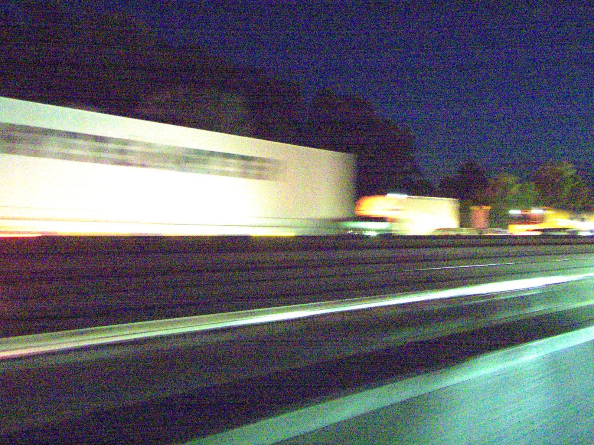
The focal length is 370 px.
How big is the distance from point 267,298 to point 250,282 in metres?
0.31

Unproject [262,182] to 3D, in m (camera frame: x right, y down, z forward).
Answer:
(-1.14, -1.27, 12.06)

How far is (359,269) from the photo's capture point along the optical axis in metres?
4.82

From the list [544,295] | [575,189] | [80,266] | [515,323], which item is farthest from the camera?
[575,189]

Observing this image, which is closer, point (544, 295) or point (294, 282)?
point (294, 282)

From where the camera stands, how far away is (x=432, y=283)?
5.60m

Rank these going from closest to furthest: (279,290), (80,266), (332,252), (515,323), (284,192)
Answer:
1. (80,266)
2. (279,290)
3. (332,252)
4. (515,323)
5. (284,192)

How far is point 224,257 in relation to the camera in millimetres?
3841

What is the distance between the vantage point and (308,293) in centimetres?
440

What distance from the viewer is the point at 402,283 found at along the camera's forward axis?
17.4 feet

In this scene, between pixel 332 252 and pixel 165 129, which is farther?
pixel 165 129

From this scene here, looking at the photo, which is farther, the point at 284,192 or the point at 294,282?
the point at 284,192

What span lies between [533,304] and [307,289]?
4.78 meters

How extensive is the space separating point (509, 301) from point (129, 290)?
6.45 m

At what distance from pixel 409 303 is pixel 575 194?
74.7m

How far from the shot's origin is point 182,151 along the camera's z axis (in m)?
10.7

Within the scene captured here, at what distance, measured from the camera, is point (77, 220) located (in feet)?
30.7

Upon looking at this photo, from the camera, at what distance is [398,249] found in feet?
17.0

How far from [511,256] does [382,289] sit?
10.7ft

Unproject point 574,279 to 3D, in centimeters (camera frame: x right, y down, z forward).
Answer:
(717, 142, 939)

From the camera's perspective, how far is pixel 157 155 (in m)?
10.3

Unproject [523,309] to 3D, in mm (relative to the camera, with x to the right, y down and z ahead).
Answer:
(3915, 1449, 6299)

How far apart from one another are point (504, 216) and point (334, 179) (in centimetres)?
5009
